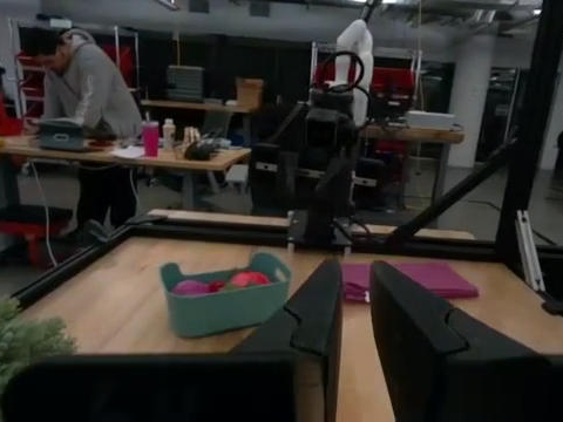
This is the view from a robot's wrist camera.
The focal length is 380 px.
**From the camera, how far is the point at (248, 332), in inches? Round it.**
18 in.

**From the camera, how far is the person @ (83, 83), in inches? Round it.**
88 in.

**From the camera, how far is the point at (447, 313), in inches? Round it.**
3 in.

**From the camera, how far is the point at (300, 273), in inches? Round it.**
24 in.

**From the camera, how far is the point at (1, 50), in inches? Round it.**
166 in.

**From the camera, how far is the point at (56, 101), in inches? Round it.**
94 in.

